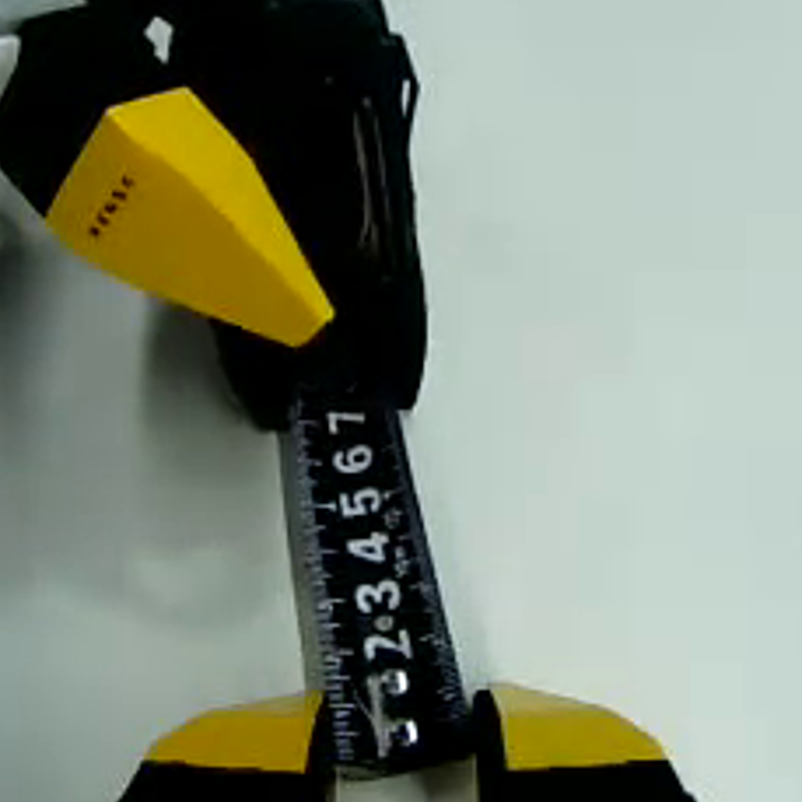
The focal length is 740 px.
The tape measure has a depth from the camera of 0.12 metres.
